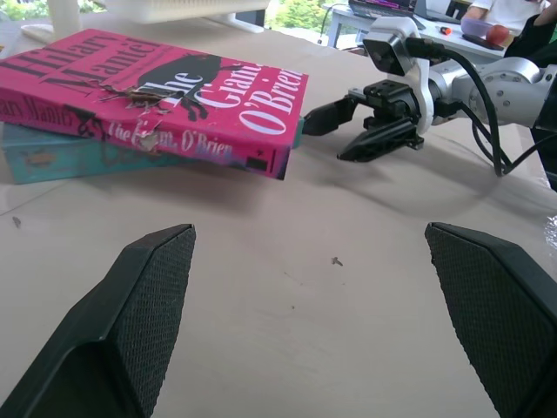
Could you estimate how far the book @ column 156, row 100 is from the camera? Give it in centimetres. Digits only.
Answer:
24.7
